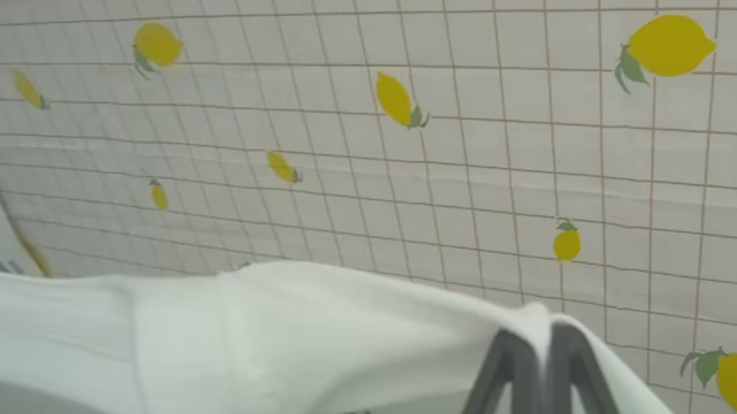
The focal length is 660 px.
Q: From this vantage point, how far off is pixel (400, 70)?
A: Around 67.4cm
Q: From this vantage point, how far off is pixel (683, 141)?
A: Around 53.6cm
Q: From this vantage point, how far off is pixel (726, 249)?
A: Around 55.1cm
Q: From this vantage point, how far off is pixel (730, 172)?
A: Around 52.2cm
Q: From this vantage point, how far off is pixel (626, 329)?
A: Around 64.8cm
